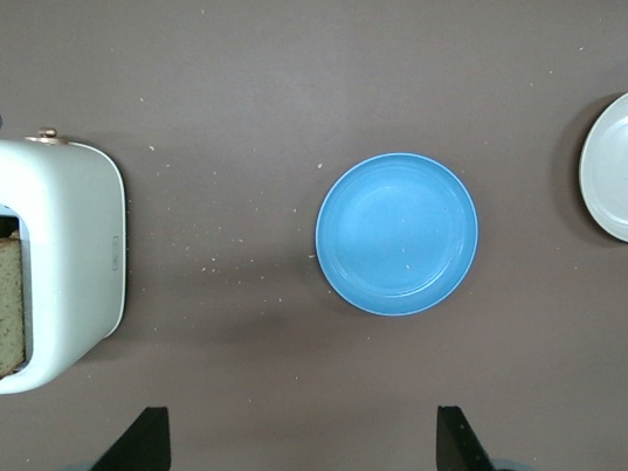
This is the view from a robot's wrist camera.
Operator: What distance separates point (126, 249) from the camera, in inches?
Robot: 21.7
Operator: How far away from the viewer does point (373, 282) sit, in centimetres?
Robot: 56.6
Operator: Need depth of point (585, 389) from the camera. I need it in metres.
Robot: 0.610
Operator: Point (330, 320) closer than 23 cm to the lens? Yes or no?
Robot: no
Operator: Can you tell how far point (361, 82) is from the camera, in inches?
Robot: 21.1
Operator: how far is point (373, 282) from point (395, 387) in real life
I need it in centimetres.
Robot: 15.1
